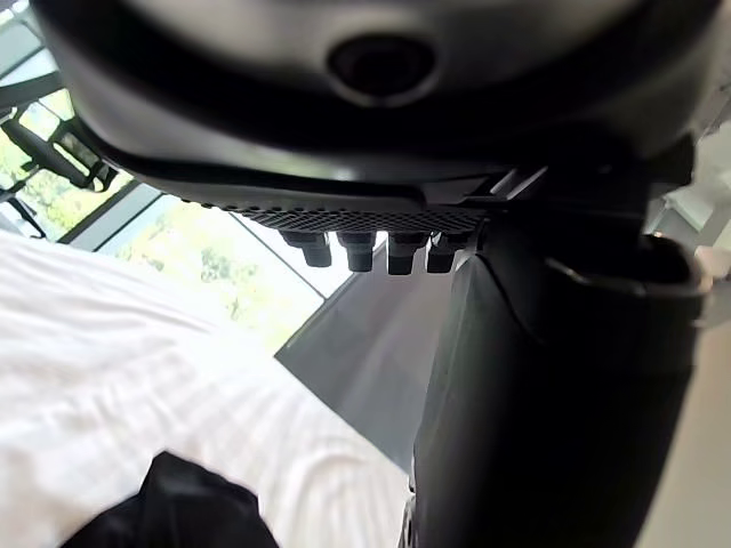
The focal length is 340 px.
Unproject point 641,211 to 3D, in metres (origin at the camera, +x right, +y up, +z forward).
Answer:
(0.038, 0.012, 0.050)

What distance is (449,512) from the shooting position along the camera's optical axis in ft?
0.20

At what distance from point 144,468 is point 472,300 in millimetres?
466

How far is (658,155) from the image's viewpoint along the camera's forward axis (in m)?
0.05

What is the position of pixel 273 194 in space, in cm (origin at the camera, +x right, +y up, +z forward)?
(-2.0, 1.8, 6.2)

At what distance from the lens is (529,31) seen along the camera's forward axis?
37mm

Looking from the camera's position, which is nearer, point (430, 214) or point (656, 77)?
point (656, 77)

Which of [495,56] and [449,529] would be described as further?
[449,529]

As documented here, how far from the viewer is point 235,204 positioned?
0.07 meters

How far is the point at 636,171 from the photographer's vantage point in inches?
1.96

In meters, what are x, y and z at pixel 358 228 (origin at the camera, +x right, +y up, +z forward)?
(-0.006, 0.017, 0.090)

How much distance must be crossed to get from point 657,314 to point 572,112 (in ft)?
0.09

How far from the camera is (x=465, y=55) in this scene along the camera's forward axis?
0.130ft

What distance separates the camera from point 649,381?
44 mm

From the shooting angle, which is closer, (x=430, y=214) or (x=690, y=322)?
(x=690, y=322)

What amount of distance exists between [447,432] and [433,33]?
6.1 centimetres

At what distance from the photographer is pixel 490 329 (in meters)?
0.06

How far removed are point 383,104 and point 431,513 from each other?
2.84 inches

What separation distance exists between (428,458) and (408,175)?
0.182ft

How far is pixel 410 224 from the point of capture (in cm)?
7.8
